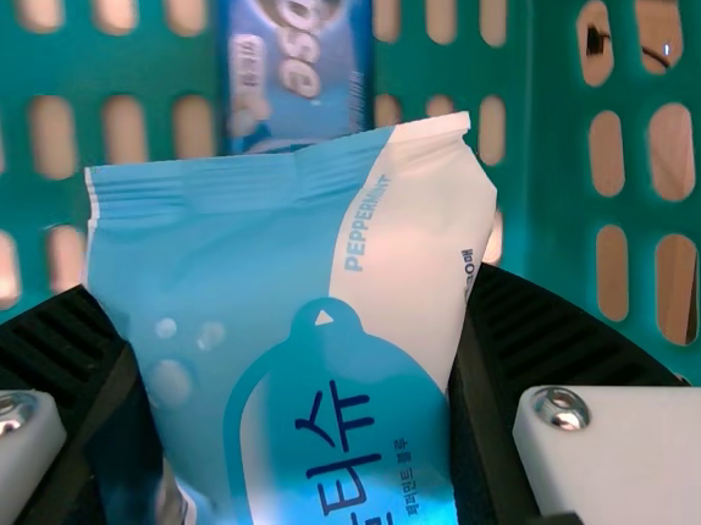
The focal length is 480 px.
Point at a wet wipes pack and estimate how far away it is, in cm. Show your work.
Position in the image: (288, 342)
Edge pixels: (113, 322), (465, 318)
Size in the image = √((465 − 113)² + (322 − 318)²) = 352 px
Real size ≈ 6.6 cm
Depth = focal length × real size ÷ size in the image = 480 × 6.6 ÷ 352 = 9.0 cm
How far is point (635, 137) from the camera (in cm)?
11.9
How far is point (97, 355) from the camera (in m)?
0.09
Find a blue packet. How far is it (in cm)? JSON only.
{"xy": [294, 60], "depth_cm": 11.2}
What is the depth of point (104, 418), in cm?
7.1
